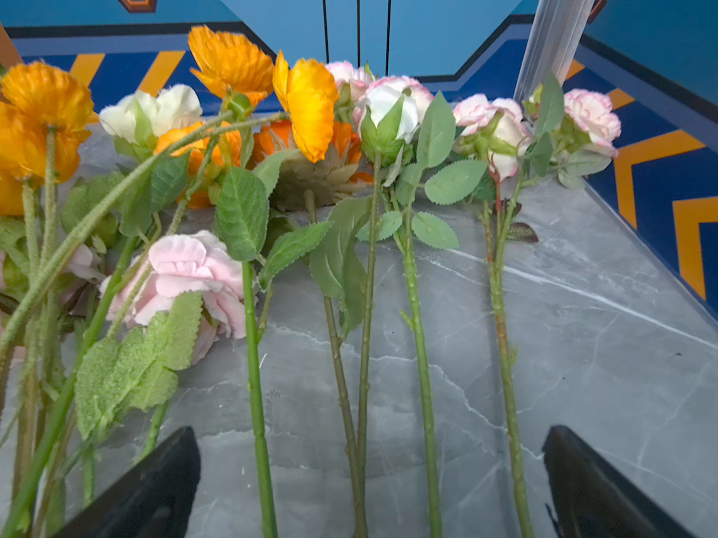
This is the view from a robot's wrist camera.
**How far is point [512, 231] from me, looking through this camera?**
25.8 cm

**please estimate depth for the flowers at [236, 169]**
22.0 cm

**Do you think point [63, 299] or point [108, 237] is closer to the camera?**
point [63, 299]

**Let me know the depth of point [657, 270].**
24.4 cm

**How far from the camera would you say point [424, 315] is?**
22.1 cm

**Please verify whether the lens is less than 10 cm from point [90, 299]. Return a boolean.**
false

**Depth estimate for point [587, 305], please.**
22.4 cm

